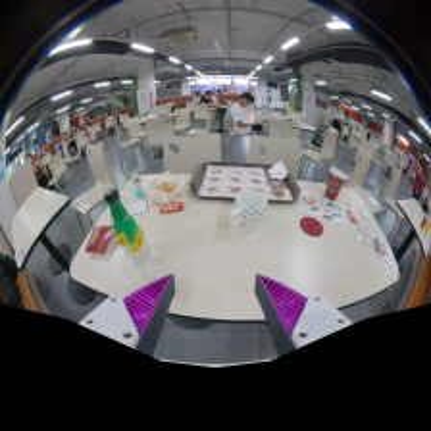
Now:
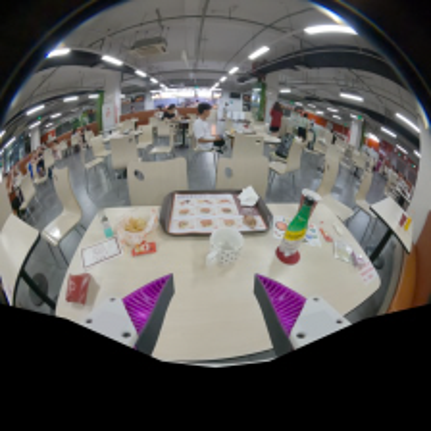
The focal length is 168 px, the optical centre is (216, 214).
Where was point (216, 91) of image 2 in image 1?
[253, 79]
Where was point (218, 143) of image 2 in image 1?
[255, 128]
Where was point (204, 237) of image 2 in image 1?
[231, 201]
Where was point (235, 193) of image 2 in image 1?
[266, 167]
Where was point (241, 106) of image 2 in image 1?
[279, 96]
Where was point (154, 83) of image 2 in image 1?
[190, 70]
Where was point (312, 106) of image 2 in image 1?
[347, 101]
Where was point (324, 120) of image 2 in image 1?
[359, 116]
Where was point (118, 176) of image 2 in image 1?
[154, 155]
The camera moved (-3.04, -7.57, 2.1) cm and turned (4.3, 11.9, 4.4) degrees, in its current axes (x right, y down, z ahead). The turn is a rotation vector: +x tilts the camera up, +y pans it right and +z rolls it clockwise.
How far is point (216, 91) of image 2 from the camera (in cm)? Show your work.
In image 1: (253, 79)
Lens distortion: too large to triangulate
Depth ≈ 607.8 cm
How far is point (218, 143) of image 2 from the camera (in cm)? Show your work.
In image 1: (255, 128)
Lens distortion: too large to triangulate
Depth ≈ 244.6 cm
